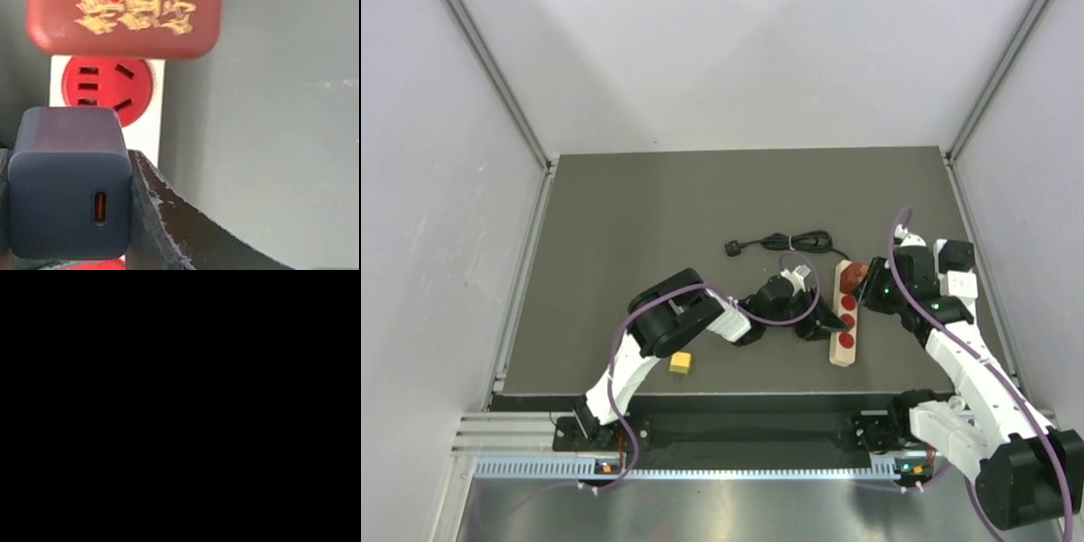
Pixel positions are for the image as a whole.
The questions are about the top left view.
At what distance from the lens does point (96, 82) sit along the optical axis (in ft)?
0.72

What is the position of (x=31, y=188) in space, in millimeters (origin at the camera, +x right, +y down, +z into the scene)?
(-33, 12, 116)

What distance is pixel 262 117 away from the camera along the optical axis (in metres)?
0.24

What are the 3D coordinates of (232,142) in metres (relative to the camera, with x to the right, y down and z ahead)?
(0.023, 0.003, 0.246)

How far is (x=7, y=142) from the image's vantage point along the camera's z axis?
0.26 m

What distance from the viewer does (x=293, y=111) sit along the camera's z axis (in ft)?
0.79

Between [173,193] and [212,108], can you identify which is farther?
[212,108]

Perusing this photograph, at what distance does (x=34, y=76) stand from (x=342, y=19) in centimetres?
14.1

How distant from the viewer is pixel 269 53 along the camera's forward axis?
23.6 centimetres

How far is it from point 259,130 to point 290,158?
0.02 metres

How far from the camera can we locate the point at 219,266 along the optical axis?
0.08 metres

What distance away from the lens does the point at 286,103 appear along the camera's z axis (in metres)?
0.24

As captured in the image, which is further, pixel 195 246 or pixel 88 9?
pixel 88 9

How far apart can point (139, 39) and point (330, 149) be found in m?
0.12

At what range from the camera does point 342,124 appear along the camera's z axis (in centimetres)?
23.8

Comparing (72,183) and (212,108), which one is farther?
(212,108)

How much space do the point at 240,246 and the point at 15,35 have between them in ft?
0.65
